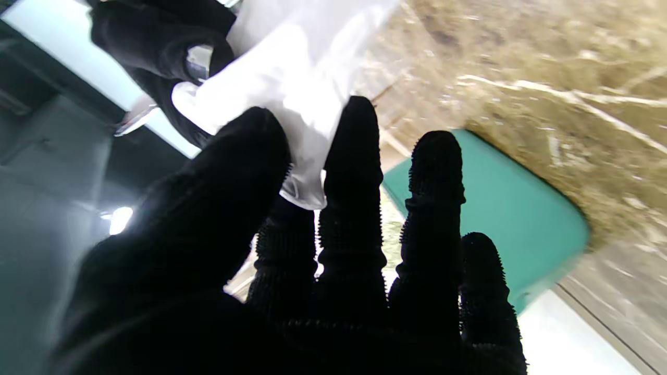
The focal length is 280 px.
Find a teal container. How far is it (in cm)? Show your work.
Position in the image: (517, 210)
Endpoints: (472, 231), (544, 181)
Size in the image = √((544 − 472)² + (231 − 181)²) = 88 px
Physical size ≈ 9.7 cm
Depth = focal length × physical size / size in the image = 280 × 9.7 / 88 = 30.9 cm
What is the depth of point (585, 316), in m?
0.486
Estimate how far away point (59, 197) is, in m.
2.440
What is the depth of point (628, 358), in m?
0.442
